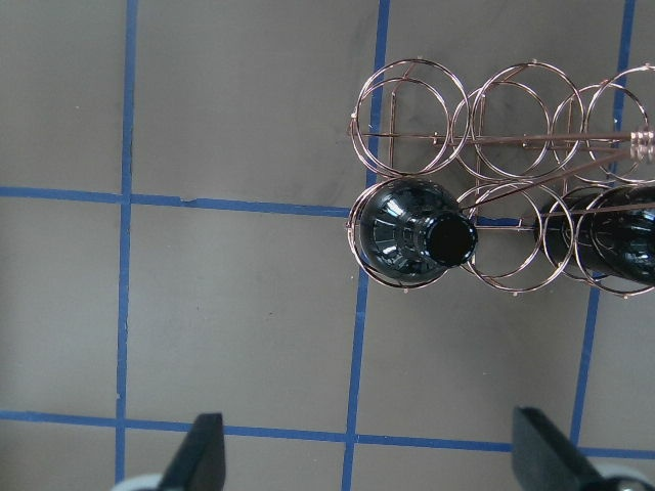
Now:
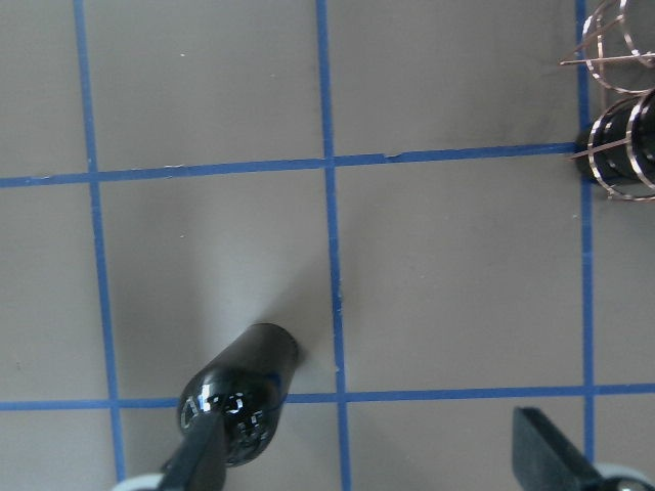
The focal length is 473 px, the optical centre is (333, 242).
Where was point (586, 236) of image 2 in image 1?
[362, 297]
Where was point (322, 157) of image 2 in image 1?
[120, 192]
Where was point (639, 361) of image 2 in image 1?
[399, 416]
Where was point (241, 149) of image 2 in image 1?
[40, 175]
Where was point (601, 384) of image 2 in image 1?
[361, 433]
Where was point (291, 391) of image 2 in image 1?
[75, 413]
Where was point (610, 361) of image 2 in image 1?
[373, 414]
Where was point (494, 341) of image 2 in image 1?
[269, 384]
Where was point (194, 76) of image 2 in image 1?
out of view
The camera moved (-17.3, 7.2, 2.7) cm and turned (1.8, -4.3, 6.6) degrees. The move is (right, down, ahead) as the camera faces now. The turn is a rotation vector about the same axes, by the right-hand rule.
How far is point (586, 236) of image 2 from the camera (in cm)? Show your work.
Same point in image 1: (362, 297)
Lens distortion: small
Corrected for the turn = (362, 297) rotated by (-1.8, 4.3, -6.6) degrees = (405, 307)
Parallax in x = 405 - 586 = -181 px
Pixels from centre = 405 - 333 = 72 px
Depth = (focal length · move right - pixels from centre · move ahead) / parallax = (473 · (-17.3) - 72 · 2.7) / (-181) = (-8182.9 - 194.4) / (-181) = -8377.3 / (-181) = 46.3 cm
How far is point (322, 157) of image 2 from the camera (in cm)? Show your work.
Same point in image 1: (120, 192)
Lens distortion: small
Corrected for the turn = (120, 192) rotated by (-1.8, 4.3, -6.6) degrees = (158, 230)
Parallax in x = 158 - 322 = -164 px
Pixels from centre = 158 - 333 = -175 px
Depth = (focal length · move right - pixels from centre · move ahead) / parallax = (473 · (-17.3) - (-175) · 2.7) / (-164) = (-8182.9 - (-472.5)) / (-164) = -7710.4 / (-164) = 47.0 cm
